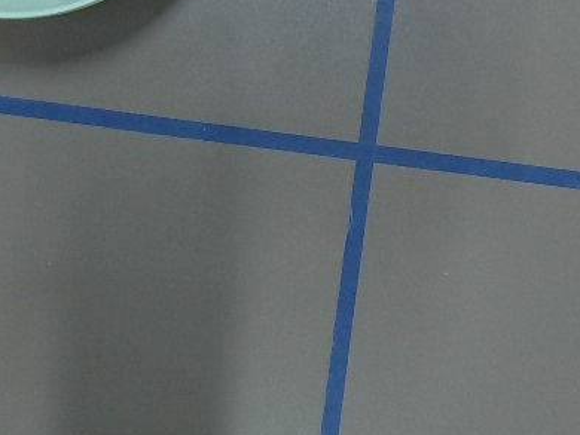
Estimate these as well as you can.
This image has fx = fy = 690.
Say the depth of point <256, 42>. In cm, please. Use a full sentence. Measured from the camera, point <256, 42> is 40.0 cm away.
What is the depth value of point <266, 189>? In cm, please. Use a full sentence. The distance from the camera to point <266, 189> is 39.3 cm.
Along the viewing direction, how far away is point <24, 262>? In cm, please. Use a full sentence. From the viewpoint of this photo, point <24, 262> is 39.0 cm away.
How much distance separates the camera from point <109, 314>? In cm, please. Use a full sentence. Point <109, 314> appears at a camera distance of 38.8 cm.
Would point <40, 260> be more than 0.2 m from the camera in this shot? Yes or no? yes
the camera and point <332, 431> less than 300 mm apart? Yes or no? no
